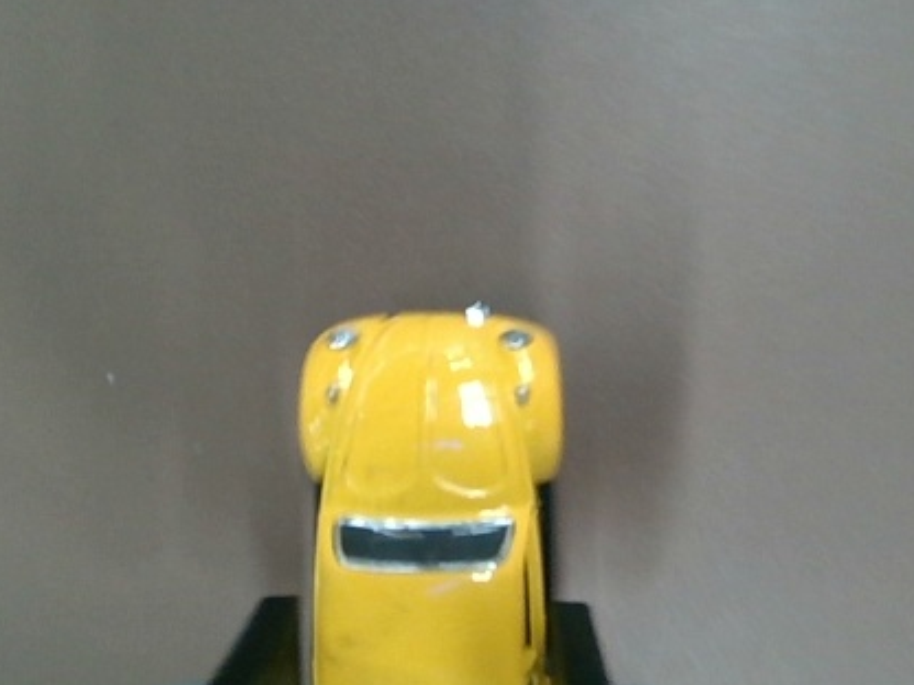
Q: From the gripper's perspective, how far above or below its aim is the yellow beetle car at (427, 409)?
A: Up: 5.1 cm.
